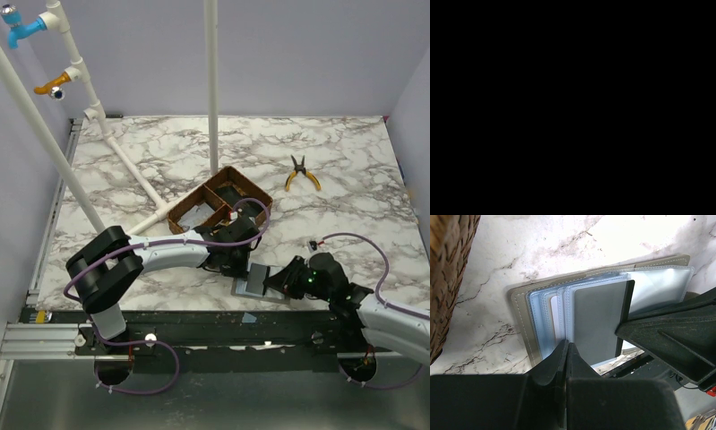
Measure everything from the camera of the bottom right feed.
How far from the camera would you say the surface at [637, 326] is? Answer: 15.5cm
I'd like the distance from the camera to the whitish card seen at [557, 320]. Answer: 13.9cm
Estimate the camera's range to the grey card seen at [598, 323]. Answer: 15.3cm
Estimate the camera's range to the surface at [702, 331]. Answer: 13.9cm
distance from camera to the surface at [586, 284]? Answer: 12.9cm
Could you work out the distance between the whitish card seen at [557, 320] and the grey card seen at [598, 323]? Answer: 3.6cm
